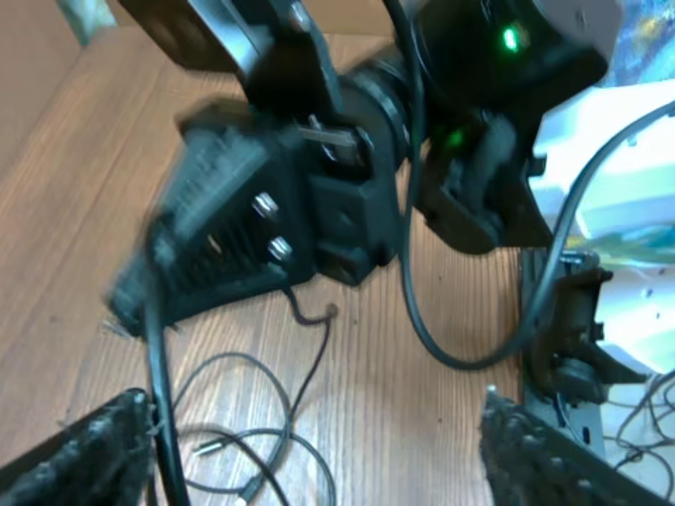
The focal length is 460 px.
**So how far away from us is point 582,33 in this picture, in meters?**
0.168 m

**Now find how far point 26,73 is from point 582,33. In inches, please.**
32.0 in

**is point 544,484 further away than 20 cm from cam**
No

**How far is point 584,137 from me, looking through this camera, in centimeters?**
21.9 cm

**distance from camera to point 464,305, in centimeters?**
53.6 cm

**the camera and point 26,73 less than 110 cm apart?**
Yes

